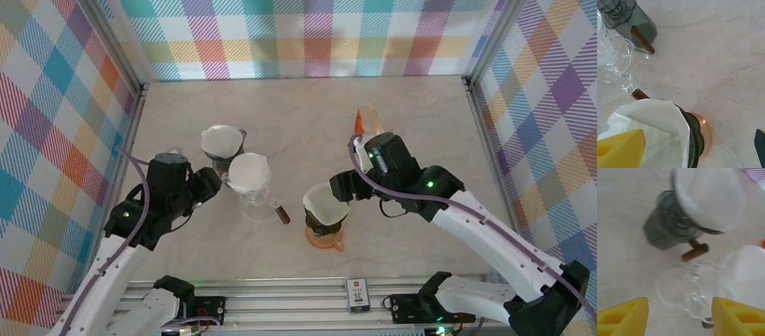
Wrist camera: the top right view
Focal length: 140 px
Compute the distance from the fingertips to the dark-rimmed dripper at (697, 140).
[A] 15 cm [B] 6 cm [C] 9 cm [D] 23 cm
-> B
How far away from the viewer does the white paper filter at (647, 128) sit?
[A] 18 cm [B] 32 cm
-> A
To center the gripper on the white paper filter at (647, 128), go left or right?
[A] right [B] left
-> B
